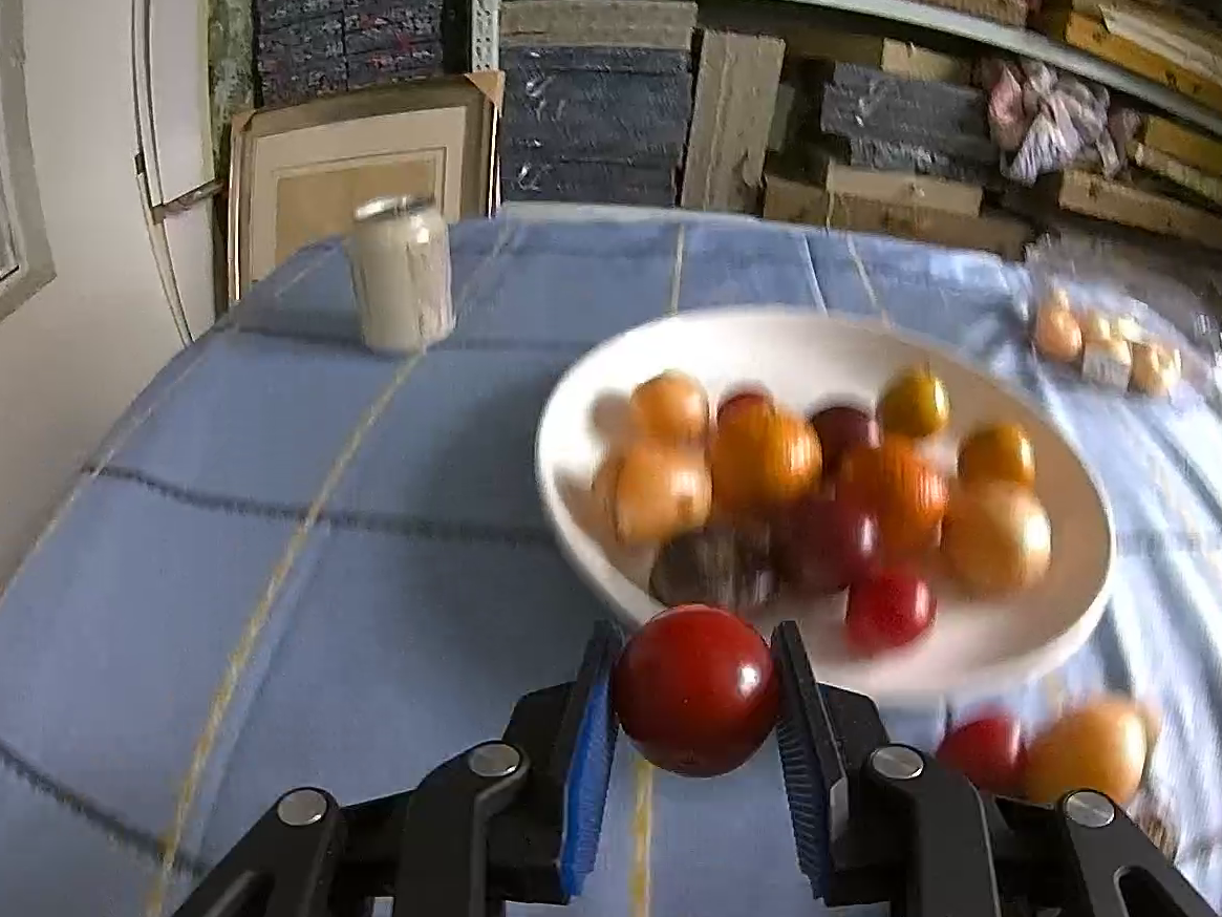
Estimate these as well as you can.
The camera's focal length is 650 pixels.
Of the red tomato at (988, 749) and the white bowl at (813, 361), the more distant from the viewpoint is the white bowl.
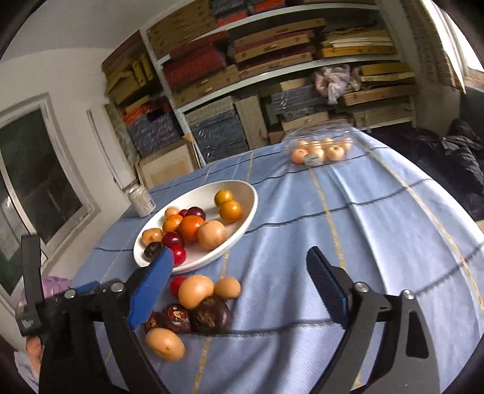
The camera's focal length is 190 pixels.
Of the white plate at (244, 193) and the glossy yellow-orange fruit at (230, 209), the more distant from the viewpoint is the white plate.
